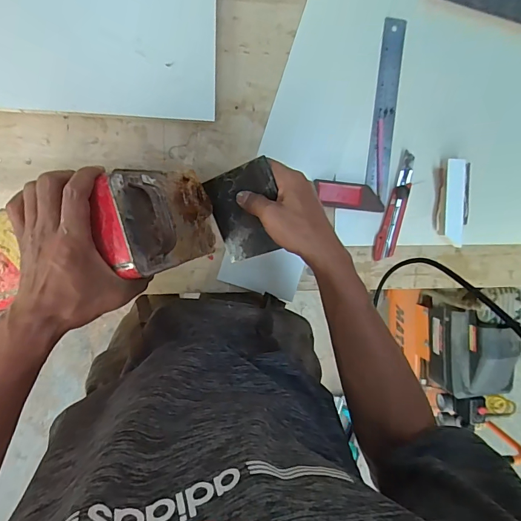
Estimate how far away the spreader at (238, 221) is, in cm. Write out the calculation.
Edges: (233, 168), (264, 254)
Actual span across the line of sight ≈ 10.9 cm
Apparent span = sqrt((264 - 233)^2 + (254 - 168)^2) = 91 px
Focal length ≈ 390 px
Distance from the camera = focal length * actual span / apparent span = 390 * 10.9 / 91 = 46.7 cm
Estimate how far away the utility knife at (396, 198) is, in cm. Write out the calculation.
Edges: (410, 152), (380, 260)
Actual span across the line of sight ≈ 18.3 cm
Apparent span = sqrt((410 - 380)^2 + (260 - 152)^2) = 112 px
Distance from the camera = focal length * actual span / apparent span = 390 * 18.3 / 112 = 63.7 cm
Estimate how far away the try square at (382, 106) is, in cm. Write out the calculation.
Edges: (388, 17), (364, 211)
Actual span across the line of sight ≈ 30.9 cm
Apparent span = sqrt((388 - 364)^2 + (211 - 17)^2) = 195 px
Distance from the camera = focal length * actual span / apparent span = 390 * 30.9 / 195 = 61.8 cm
